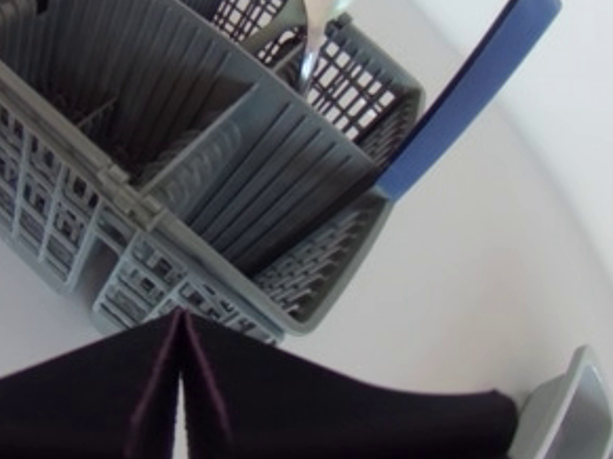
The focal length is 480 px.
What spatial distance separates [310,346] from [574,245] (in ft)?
1.418

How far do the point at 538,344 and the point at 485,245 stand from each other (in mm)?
107

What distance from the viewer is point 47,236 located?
0.569 feet

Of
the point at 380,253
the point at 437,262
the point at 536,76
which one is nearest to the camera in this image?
the point at 380,253

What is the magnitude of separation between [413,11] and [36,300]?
1.863 feet

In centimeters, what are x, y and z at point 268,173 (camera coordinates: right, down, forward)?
(-1.7, -2.5, 21.5)

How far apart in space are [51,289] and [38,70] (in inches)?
4.53

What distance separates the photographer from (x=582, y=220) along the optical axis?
576 mm

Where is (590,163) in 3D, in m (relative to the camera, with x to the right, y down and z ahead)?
(0.379, -0.076, 0.543)

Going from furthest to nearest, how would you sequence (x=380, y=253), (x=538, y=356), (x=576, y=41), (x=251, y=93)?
(x=576, y=41) → (x=538, y=356) → (x=380, y=253) → (x=251, y=93)

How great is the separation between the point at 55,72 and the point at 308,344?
205mm

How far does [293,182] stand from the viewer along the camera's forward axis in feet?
0.712

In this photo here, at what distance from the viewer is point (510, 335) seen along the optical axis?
1.243 feet

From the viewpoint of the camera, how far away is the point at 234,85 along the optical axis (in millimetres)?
207

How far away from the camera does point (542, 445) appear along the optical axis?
262mm

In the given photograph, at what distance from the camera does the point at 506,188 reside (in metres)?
0.483

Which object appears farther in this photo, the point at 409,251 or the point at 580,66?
the point at 580,66

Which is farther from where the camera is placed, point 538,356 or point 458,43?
point 458,43

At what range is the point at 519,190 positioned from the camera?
1.637 ft

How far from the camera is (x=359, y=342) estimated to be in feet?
0.938

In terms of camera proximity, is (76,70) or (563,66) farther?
(563,66)

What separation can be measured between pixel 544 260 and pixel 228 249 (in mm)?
377

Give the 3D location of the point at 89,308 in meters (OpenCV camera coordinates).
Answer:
(-0.098, 0.038, 0.202)
